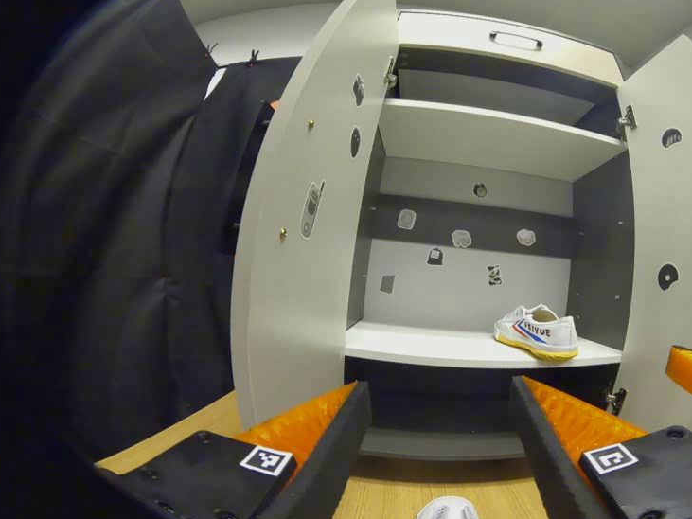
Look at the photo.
**I want to know how far the white shoe at 536,331 is from the spot at 646,110. In cm, please. No need to be exact.**
about 53 cm

**Estimate how far from the lens the white shoe at 536,331 is. In cm, please. No need to be exact.**
about 40 cm

**From the camera, how far is the spot at 478,424 in cm? No need to be exact.**
about 48 cm

